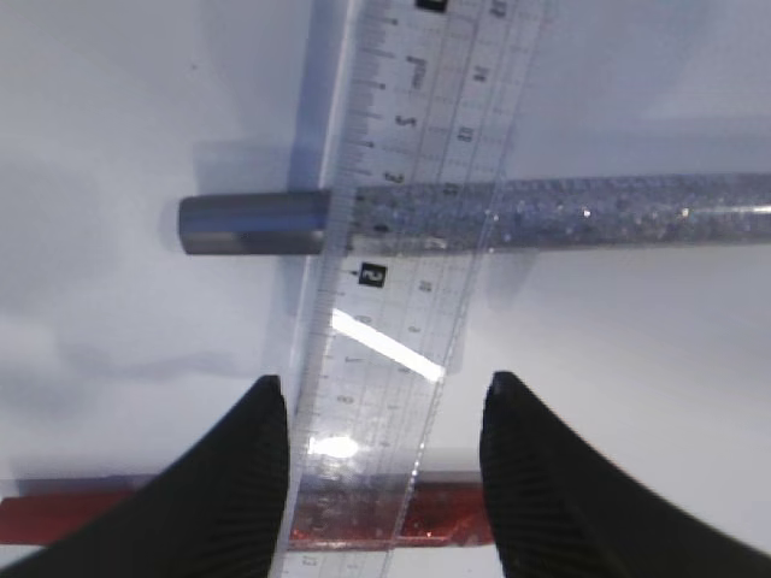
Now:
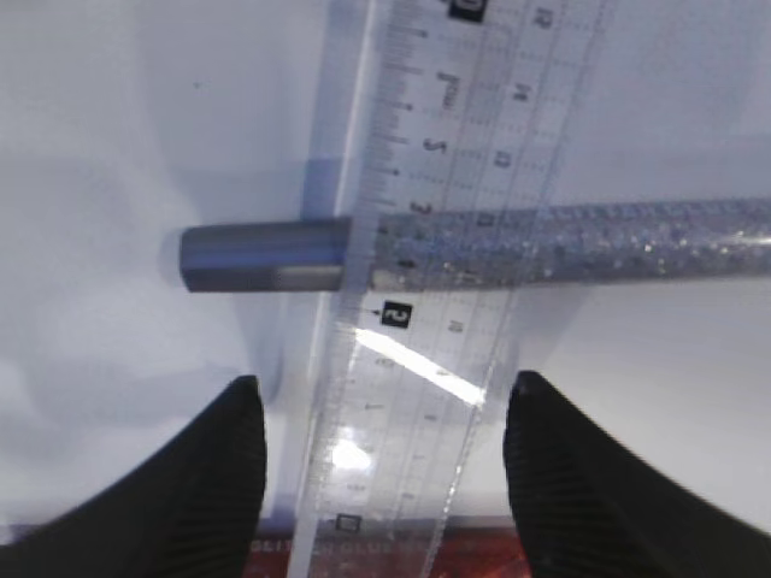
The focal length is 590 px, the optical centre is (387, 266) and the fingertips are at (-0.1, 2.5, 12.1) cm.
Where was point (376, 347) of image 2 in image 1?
[355, 305]
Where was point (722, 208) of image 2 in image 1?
[662, 182]
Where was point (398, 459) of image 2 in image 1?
[374, 410]
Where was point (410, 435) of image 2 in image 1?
[385, 386]
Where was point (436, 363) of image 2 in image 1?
[408, 320]
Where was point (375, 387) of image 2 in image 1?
[354, 342]
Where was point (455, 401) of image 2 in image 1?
[426, 356]
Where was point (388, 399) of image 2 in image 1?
[366, 352]
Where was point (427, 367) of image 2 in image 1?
[399, 324]
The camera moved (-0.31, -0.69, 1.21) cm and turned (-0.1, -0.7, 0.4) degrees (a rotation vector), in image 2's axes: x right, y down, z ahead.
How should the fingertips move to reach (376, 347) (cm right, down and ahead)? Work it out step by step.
Match in image 1: (355, 305)
Lens distortion: small
With the camera's turn undone = (355, 305) rotated by (0.1, 0.7, -0.4) degrees = (362, 304)
Shift in y = 304 − 347 = -43 px
Pixels from centre = 304 − 266 = 38 px
Depth = (focal length × move down − pixels from centre × move ahead) / shift = (590 × (-0.69) − 38 × 1.21) / (-43) = (-407.1 − 45.98) / (-43) = -453.08 / (-43) = 10.5 cm
Right of the camera = (x − centre x) × depth / focal length = (376 − 387) × 10.5 / 590 = -0.2 cm
Down from the camera = (y − centre y) × depth / focal length = (347 − 266) × 10.5 / 590 = 1.4 cm
From the fingertips = (right, down, depth) − fingertips = (-0.2, 1.4, 10.5) − (-0.1, 2.5, 12.1) = (-0.1, -1.1, -1.6) cm
Between the fingers? maybe
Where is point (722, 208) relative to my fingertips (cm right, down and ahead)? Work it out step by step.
Match in image 1: (662, 182)
Lens distortion: small
With the camera's turn undone = (662, 182) rotated by (0.1, 0.7, -0.4) degrees = (670, 179)
Shift in x = 670 − 722 = -52 px
Pixels from centre = 670 − 387 = 283 px
Depth = (focal length × move right − pixels from centre × move ahead) / shift = (590 × (-0.31) − 283 × 1.21) / (-52) = (-182.9 − 342.43) / (-52) = -525.33 / (-52) = 10.1 cm
Right of the camera = (x − centre x) × depth / focal length = (722 − 387) × 10.1 / 590 = 5.7 cm
Down from the camera = (y − centre y) × depth / focal length = (208 − 266) × 10.1 / 590 = -1.0 cm
From the fingertips = (right, down, depth) − fingertips = (5.7, -1.0, 10.1) − (-0.1, 2.5, 12.1) = (5.8, -3.5, -2.0) cm
Between the fingers? no
